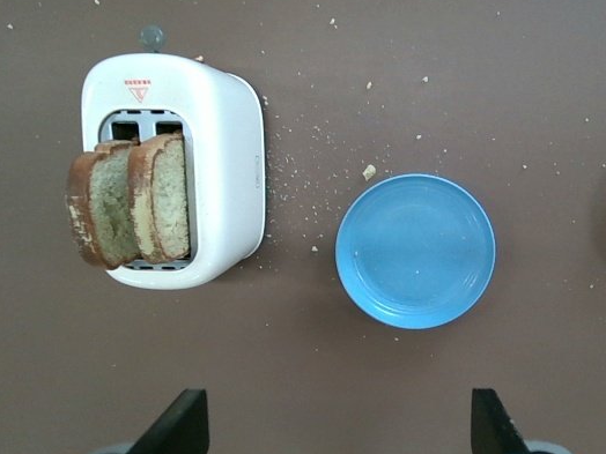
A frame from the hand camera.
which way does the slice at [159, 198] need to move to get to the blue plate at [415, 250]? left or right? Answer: Right
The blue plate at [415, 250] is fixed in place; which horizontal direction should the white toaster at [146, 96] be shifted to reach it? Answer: Right
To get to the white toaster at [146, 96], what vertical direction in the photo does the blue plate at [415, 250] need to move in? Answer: Up
